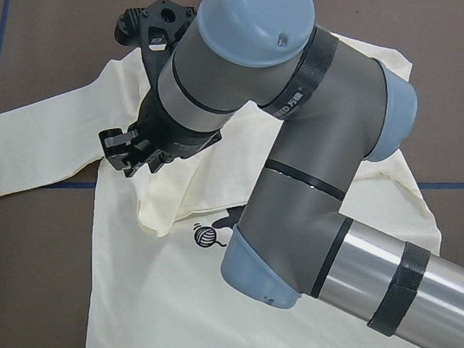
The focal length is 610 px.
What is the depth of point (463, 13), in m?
1.021
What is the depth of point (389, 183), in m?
0.899
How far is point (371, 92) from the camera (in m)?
0.485
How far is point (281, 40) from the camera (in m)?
0.432
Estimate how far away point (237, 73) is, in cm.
45.9
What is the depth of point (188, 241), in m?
0.860
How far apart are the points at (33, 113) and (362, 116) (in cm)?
63.2
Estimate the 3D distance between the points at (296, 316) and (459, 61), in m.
0.508
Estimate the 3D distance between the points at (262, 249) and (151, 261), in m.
0.395
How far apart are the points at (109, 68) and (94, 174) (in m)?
0.174
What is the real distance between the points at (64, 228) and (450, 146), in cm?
59.0
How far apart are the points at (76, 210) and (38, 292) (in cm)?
13.3
